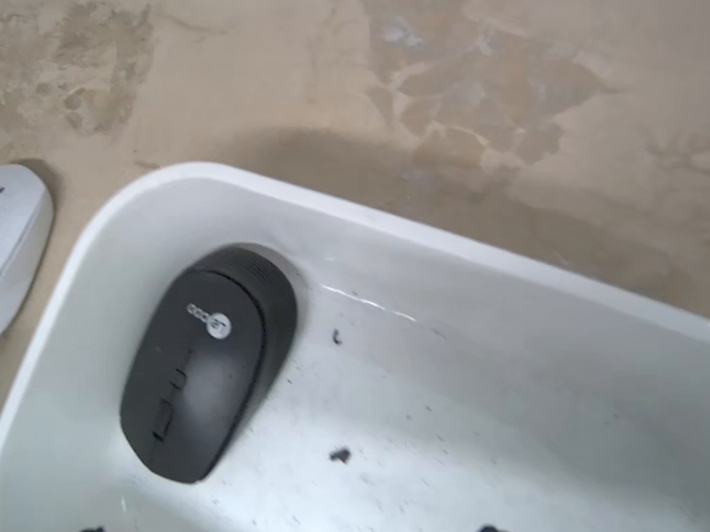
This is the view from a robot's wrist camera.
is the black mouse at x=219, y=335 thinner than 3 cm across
No
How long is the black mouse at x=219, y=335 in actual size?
Around 10.0 cm long.
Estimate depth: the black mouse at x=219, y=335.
It's 19.4 cm away.
